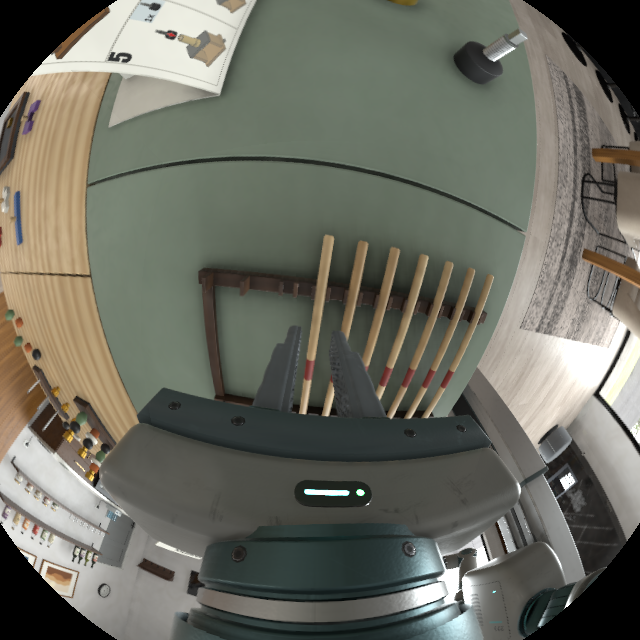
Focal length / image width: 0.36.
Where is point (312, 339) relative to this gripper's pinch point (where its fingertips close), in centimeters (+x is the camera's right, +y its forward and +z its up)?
(-0.4, 4.9, -0.3)

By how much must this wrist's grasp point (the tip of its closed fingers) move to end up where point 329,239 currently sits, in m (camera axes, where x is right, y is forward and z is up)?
(0.013, 0.000, 0.095)

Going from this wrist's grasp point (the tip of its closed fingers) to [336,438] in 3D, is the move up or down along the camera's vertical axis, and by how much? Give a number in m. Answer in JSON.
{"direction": "down", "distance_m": 0.018}

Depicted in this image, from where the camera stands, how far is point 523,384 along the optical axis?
4.743ft

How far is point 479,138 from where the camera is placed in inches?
6.49

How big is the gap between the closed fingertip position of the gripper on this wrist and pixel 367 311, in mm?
91

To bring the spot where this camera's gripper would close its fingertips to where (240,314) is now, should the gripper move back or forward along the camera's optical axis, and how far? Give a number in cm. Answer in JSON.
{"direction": "forward", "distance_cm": 6.3}

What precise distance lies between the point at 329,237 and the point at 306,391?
195mm

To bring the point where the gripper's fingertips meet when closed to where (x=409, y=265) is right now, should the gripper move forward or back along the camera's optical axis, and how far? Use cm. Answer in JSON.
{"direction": "forward", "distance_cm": 3.6}

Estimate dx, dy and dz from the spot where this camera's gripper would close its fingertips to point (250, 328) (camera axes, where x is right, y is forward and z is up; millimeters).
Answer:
(-84, 71, 8)

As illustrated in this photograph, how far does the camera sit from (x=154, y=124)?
0.153 metres

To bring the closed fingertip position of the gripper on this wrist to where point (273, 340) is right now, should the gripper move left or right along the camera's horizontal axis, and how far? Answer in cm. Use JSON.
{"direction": "left", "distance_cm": 5.5}

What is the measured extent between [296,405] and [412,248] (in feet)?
0.902

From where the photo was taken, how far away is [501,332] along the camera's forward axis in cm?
119.1

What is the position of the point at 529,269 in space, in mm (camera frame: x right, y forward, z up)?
(1329, 990, 320)

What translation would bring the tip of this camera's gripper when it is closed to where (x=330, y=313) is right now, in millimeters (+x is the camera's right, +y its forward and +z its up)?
(16, 63, 26)

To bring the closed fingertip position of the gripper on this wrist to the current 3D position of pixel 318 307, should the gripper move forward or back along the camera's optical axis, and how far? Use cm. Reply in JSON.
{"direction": "forward", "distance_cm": 3.1}

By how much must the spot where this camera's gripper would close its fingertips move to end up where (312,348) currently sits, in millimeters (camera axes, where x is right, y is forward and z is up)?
(-5, 54, -14)

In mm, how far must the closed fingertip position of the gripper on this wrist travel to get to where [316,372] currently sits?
116

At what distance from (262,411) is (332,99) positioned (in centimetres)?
27.8
